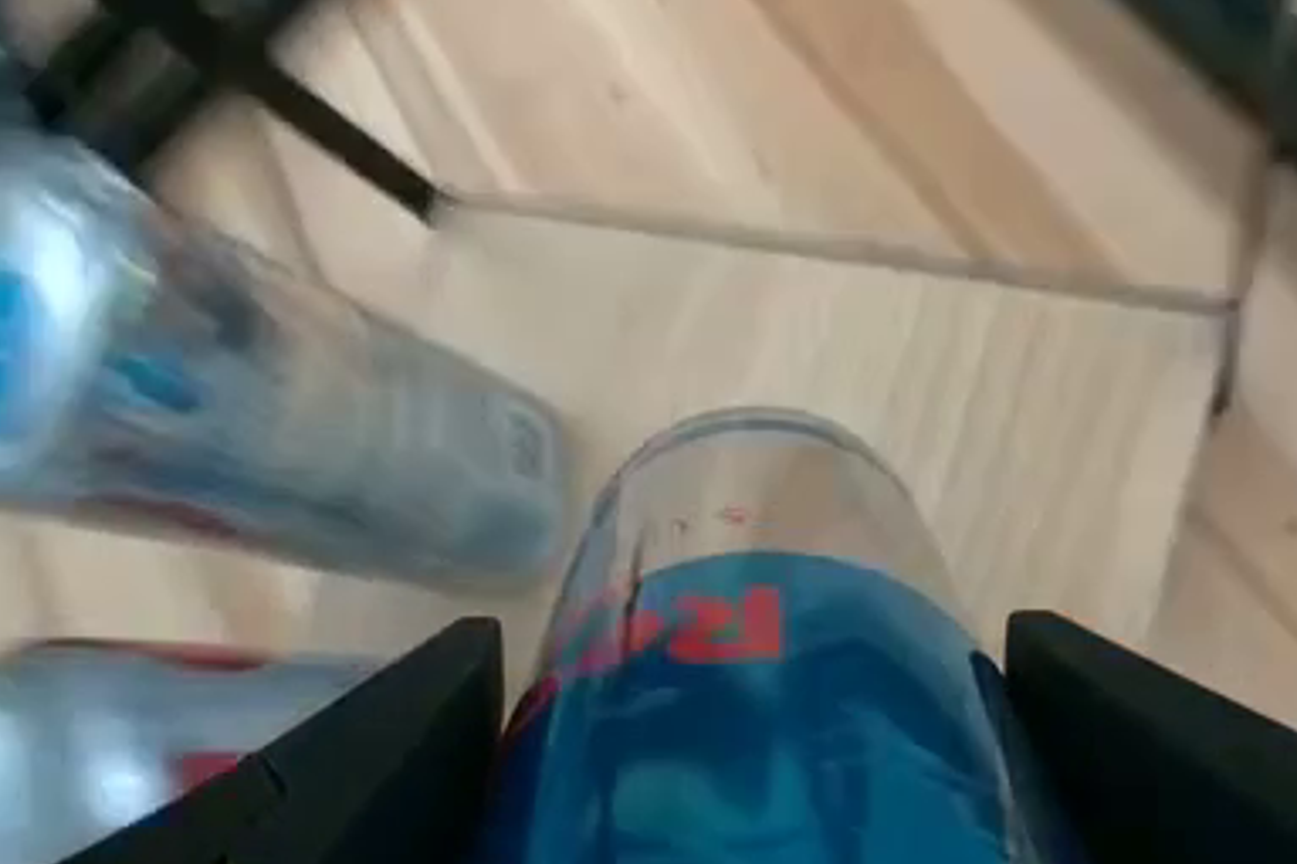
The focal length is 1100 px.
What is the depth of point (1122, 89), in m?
0.270
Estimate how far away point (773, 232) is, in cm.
30.3
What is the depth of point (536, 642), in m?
0.260
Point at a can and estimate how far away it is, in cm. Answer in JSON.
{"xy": [116, 374], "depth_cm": 15.1}
